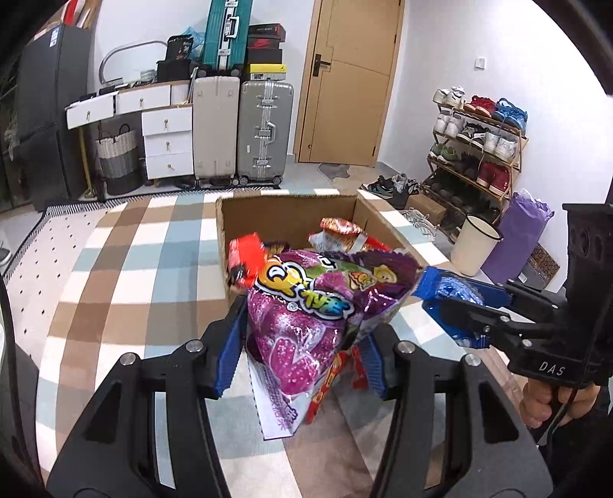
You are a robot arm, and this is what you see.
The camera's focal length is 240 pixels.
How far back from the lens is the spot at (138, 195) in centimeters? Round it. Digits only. 138
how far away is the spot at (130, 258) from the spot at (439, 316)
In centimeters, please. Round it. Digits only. 41
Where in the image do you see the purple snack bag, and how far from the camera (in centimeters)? (307, 318), 9 cm
